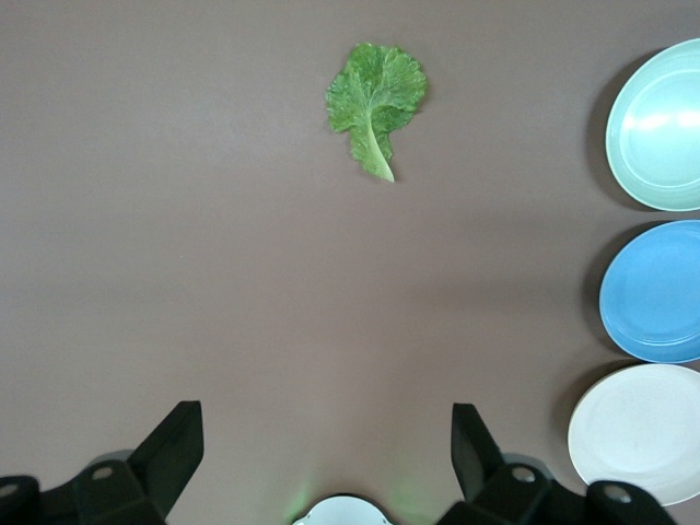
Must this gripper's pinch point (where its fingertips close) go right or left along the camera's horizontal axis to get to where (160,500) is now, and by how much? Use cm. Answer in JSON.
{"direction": "left", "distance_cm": 4.5}

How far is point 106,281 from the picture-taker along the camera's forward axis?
0.640 meters

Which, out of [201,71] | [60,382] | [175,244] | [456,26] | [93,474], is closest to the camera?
[93,474]

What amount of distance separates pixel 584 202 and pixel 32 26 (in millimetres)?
771

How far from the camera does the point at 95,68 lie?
1.863ft

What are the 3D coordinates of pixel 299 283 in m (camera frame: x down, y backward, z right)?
(0.024, -0.617, -0.079)

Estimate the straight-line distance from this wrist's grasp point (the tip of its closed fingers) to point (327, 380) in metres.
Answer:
0.498

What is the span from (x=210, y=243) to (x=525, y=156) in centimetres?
45.0

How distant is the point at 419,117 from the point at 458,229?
0.516 ft

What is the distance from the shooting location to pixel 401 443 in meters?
0.664

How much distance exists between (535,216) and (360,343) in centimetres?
30.4

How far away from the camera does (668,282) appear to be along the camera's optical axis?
0.567m

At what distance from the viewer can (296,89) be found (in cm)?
55.4

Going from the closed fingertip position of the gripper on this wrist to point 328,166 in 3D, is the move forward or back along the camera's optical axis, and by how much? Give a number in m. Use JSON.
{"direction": "forward", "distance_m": 0.411}

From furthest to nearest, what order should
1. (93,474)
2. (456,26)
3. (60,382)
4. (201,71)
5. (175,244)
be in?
1. (60,382)
2. (175,244)
3. (201,71)
4. (456,26)
5. (93,474)

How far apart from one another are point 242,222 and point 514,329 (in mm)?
418

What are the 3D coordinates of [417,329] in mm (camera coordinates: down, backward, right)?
(91, -619, 93)

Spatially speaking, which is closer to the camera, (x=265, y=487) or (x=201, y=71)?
(x=201, y=71)

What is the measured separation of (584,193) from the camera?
55.7 centimetres

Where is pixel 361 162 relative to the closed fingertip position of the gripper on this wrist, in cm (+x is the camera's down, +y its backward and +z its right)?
(-20.2, -40.2, 2.1)

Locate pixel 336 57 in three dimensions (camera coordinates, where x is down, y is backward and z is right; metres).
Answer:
(-0.269, -0.542, -0.022)

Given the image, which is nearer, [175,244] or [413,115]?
[413,115]

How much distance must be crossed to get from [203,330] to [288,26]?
44.3cm

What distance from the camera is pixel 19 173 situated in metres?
0.610

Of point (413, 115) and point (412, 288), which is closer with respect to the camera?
point (413, 115)

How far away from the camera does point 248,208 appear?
1.956ft

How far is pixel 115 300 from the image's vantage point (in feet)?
2.119
